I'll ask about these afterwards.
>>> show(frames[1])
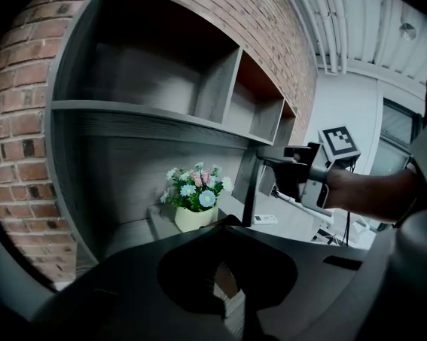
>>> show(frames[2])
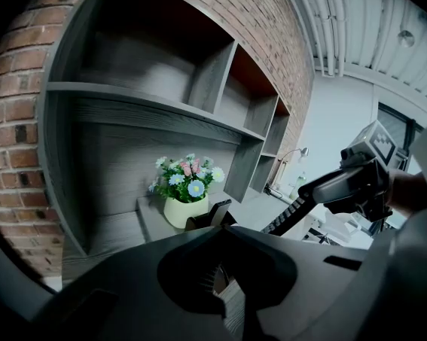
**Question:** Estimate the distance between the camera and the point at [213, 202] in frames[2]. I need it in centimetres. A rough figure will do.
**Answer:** Along the camera's viewing axis, the point at [213, 202] in frames[2] is 52 cm out.

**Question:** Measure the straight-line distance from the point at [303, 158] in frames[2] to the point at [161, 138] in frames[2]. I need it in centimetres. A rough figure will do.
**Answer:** The real-world distance between the point at [303, 158] in frames[2] and the point at [161, 138] in frames[2] is approximately 92 cm.

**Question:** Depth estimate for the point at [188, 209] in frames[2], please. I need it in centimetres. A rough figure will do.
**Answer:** The point at [188, 209] in frames[2] has a depth from the camera of 27 cm.

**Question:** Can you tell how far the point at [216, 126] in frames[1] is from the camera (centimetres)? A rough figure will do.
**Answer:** In camera coordinates, the point at [216, 126] in frames[1] has a depth of 24 cm.

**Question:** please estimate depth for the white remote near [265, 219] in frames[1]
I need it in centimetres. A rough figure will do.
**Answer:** Relative to the camera, the white remote near [265, 219] in frames[1] sits at a depth of 47 cm.

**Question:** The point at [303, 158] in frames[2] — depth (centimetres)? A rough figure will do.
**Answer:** Along the camera's viewing axis, the point at [303, 158] in frames[2] is 71 cm out.

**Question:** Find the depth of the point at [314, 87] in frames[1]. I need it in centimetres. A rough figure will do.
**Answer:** The point at [314, 87] in frames[1] has a depth from the camera of 113 cm.

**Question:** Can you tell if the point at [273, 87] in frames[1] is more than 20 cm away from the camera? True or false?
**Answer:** True

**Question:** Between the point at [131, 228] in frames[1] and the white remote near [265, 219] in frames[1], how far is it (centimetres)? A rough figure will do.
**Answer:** The actual distance between the white remote near [265, 219] in frames[1] and the point at [131, 228] in frames[1] is close to 53 cm.

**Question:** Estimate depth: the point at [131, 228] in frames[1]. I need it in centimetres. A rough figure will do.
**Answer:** The point at [131, 228] in frames[1] lies at roughly 30 cm from the camera.

